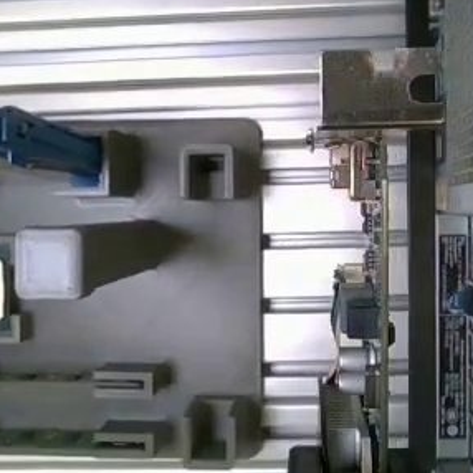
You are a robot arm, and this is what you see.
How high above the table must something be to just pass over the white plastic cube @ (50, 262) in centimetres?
about 14.6 cm

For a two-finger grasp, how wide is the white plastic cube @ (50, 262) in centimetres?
about 2.7 cm

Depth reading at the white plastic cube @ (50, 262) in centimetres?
about 25.4 cm

